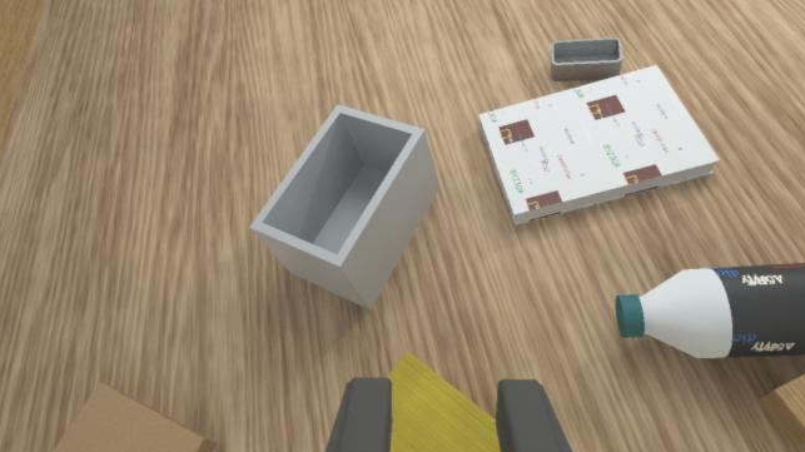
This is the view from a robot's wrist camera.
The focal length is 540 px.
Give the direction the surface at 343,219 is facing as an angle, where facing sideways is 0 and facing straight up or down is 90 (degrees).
90
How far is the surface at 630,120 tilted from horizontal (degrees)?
0
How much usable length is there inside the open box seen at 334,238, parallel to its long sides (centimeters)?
12.0
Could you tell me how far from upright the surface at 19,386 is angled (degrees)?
90
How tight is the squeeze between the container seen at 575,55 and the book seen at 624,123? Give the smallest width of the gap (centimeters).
1.3
